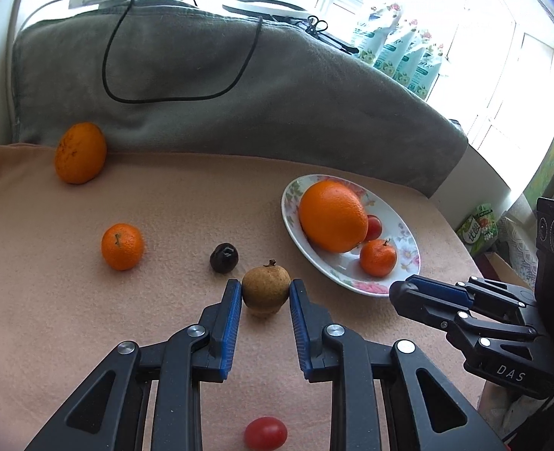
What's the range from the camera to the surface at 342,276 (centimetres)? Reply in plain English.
From the viewpoint of this photo, the surface at 342,276 is 20.0 cm away.

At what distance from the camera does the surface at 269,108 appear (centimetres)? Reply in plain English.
The camera is separated from the surface at 269,108 by 24.7 cm.

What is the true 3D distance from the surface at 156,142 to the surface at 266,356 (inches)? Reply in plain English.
Between the surface at 156,142 and the surface at 266,356, the distance is 9.9 in.

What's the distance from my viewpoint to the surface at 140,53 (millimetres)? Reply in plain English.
The distance between the lens and the surface at 140,53 is 162 mm.

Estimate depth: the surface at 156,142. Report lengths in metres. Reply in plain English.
Along the camera's viewing axis, the surface at 156,142 is 0.239 m out.

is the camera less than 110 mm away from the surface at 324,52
No.

